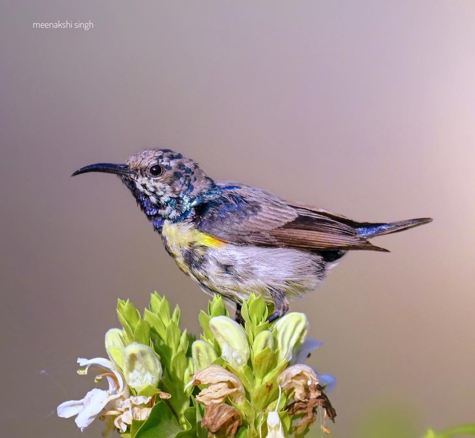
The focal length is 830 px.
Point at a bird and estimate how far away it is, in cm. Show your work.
Location: (240, 231)
Edge pixels: (74, 174), (388, 251)
Size in pixels = sqrt((388 - 74)**2 + (251 - 174)**2) = 323 px
Physical size ~ 8.8 cm
Distance from the camera = focal length * physical size / size in pixels = 830 * 8.8 / 323 = 22.6 cm
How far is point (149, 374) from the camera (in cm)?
17.4
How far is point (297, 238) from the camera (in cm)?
22.8
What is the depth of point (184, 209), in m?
0.227
